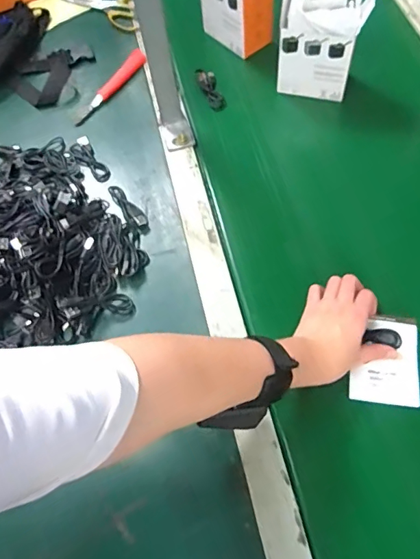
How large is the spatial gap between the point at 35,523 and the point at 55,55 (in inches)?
24.42

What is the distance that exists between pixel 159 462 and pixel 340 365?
20.1 centimetres

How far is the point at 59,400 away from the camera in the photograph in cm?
22.1

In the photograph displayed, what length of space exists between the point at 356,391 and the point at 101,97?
535 mm

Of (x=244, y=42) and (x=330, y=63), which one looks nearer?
(x=330, y=63)

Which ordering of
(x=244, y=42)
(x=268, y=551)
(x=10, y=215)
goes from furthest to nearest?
(x=244, y=42)
(x=10, y=215)
(x=268, y=551)

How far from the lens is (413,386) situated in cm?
47.7

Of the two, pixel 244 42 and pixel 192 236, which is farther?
pixel 244 42

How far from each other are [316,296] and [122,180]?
297mm

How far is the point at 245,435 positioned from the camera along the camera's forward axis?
18.17 inches

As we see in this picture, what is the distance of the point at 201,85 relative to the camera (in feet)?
2.197

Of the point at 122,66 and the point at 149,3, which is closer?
the point at 149,3

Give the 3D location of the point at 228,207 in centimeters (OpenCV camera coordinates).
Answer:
(2.6, -9.8, 61.0)

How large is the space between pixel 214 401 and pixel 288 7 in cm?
49.8

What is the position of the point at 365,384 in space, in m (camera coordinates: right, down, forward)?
(0.166, 0.109, 0.487)

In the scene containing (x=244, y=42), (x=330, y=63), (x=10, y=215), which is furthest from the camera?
(x=244, y=42)

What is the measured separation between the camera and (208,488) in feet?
1.506

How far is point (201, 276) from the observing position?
1.764 feet

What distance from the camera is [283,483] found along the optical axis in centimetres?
44.7

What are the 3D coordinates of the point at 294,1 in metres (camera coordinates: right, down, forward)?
(0.107, -0.350, 0.546)

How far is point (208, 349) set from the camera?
335mm

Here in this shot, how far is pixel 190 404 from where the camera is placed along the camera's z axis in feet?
1.020

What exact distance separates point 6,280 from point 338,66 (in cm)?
49.4
